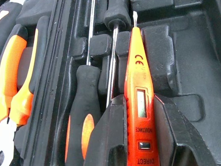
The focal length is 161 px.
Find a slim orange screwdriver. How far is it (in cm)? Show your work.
Pixel: (141, 95)
Edge pixels: (125, 98), (153, 97)
Apparent size = √((153 - 125)² + (98 - 97)²) = 28 px
Physical size ≈ 1.6 cm
Depth = focal length × physical size / apparent size = 161 × 1.6 / 28 = 9.2 cm
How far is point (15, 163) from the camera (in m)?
0.117
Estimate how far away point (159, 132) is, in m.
0.078
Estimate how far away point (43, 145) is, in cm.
10.6
